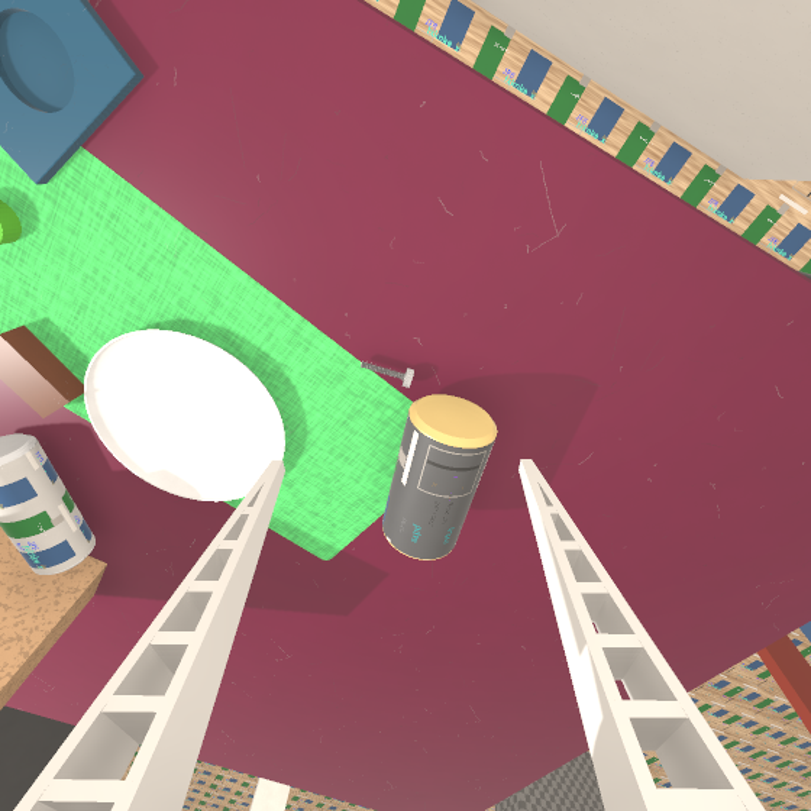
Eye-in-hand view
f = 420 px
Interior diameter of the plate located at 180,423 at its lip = 0.165 m
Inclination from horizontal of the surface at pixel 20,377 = 0 deg
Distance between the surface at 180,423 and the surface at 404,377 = 0.204 m
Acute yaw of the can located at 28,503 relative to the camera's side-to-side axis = 87 deg
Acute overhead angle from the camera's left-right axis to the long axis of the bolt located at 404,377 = 17 deg
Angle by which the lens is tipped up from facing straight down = 30 deg
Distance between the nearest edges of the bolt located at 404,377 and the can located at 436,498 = 0.011 m
